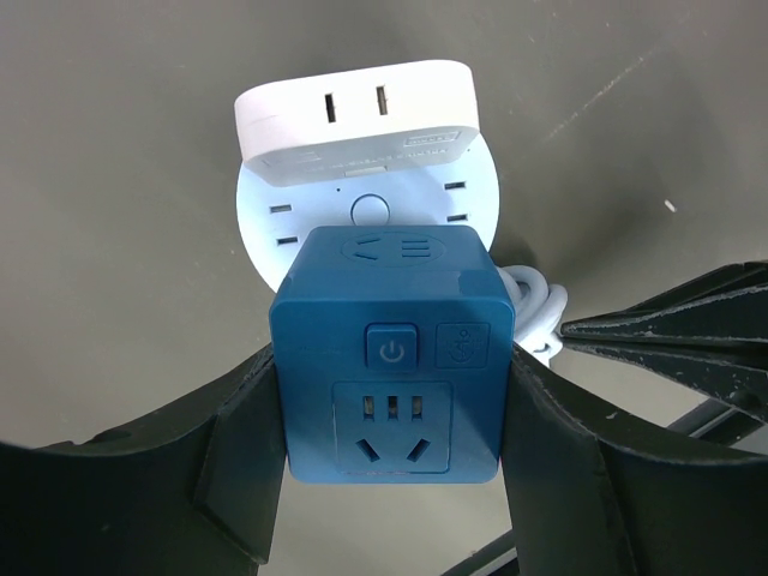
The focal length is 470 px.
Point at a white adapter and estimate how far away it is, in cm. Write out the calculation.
Pixel: (401, 117)
Edge pixels: (239, 140), (477, 106)
Size in pixels = sqrt((477 - 239)^2 + (140 - 106)^2) = 240 px
Real size ≈ 6.2 cm
Distance = focal length * real size / size in pixels = 470 * 6.2 / 240 = 12.1 cm
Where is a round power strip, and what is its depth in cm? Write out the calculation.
Pixel: (457, 192)
Edge pixels: (240, 230), (499, 197)
Size in pixels = sqrt((499 - 240)^2 + (230 - 197)^2) = 261 px
Real size ≈ 9.8 cm
Distance = focal length * real size / size in pixels = 470 * 9.8 / 261 = 17.6 cm
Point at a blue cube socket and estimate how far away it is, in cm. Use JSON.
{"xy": [393, 317], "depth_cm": 11.1}
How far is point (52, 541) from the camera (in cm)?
4.8
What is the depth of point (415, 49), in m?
0.185
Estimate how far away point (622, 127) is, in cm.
20.2
